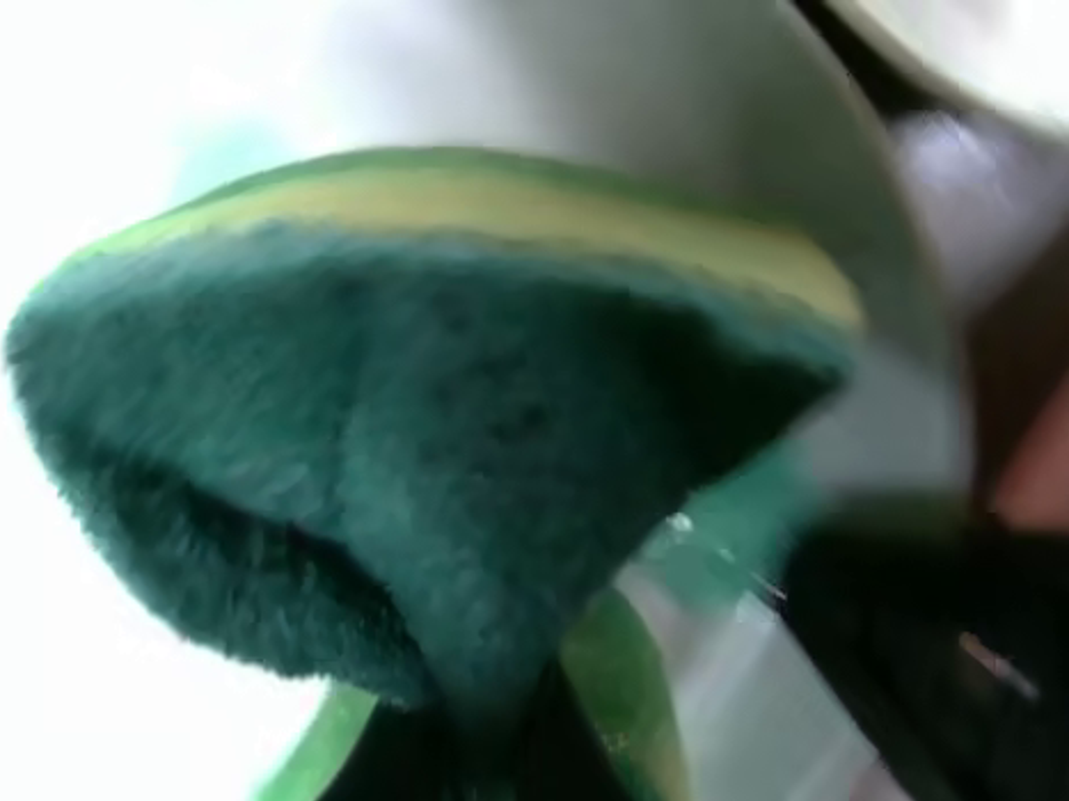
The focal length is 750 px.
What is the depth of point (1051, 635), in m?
0.077
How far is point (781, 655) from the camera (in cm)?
13.6
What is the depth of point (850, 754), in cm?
14.8
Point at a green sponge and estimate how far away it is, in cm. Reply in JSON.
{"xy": [404, 369], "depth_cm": 6.9}
